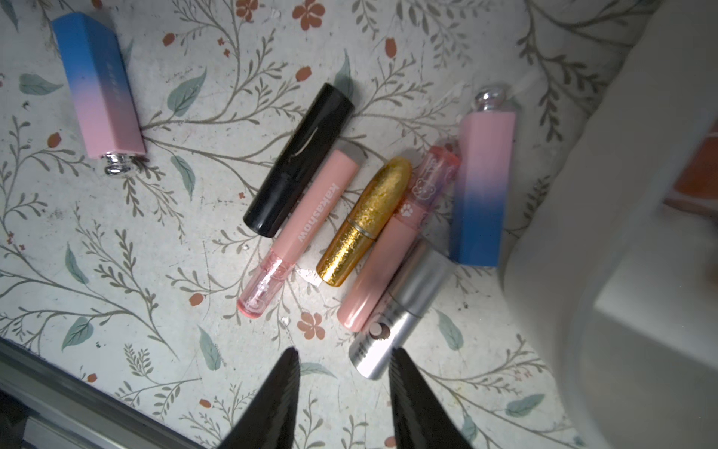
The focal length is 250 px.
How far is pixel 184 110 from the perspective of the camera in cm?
15.3

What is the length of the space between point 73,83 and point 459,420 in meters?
0.289

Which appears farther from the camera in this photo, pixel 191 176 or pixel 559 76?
pixel 191 176

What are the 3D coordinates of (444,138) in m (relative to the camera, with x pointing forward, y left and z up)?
(0.142, -0.054, 0.043)

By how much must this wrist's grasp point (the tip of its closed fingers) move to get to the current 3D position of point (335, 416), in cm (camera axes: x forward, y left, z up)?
(7.2, 0.9, -7.1)

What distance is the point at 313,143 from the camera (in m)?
0.132

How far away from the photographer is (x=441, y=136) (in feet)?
0.465

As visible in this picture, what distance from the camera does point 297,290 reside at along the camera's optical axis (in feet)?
0.526

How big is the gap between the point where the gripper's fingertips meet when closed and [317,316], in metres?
0.069

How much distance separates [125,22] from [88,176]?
0.092 m

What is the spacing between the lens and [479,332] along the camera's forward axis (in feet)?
0.497

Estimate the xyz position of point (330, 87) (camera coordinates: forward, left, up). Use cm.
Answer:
(13.0, 0.9, 6.3)

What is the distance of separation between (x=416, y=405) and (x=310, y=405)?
0.130 meters

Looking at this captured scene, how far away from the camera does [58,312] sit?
178 mm

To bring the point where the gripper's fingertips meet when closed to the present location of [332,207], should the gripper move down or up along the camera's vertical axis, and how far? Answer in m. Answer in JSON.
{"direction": "up", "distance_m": 0.057}

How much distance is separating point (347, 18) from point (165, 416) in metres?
0.272

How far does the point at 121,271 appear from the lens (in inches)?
6.69

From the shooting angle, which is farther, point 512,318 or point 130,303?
point 130,303

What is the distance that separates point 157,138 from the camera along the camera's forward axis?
0.157 m

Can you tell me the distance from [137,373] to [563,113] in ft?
1.014

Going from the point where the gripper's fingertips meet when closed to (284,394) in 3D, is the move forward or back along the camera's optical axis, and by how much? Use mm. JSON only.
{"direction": "back", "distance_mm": 21}

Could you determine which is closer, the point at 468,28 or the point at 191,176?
the point at 468,28

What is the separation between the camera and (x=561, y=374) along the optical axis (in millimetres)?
86

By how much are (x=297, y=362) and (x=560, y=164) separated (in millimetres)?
162

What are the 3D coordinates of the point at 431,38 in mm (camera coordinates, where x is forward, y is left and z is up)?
(136, -45, 91)
